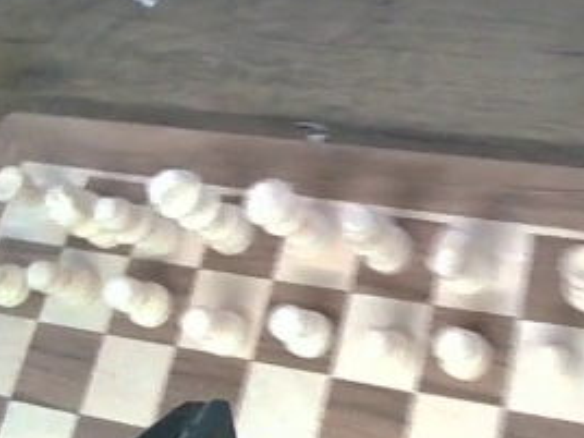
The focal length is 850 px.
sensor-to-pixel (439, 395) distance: 28.5 centimeters
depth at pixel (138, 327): 33.5 centimeters
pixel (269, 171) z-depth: 33.6 centimeters
